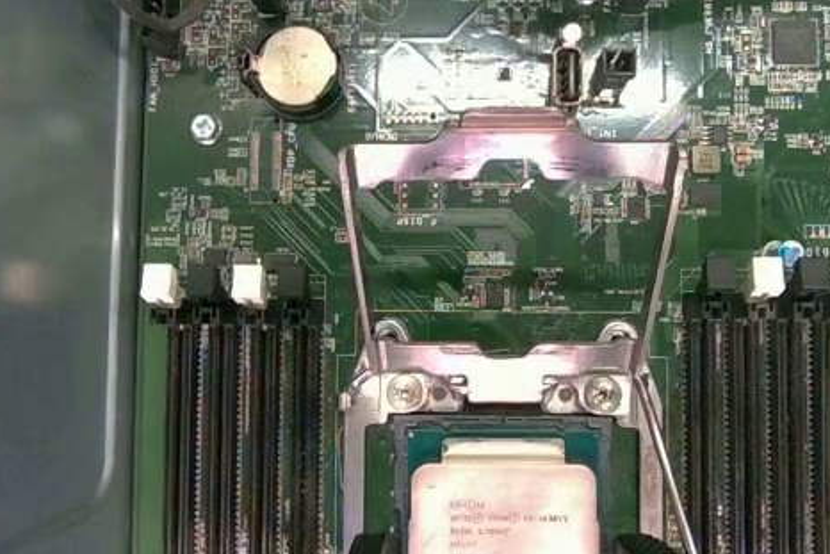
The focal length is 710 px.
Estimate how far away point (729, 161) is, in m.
0.173
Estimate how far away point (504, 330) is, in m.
0.172
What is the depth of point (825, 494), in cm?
16.3
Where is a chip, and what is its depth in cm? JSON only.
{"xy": [791, 34], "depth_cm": 17.3}
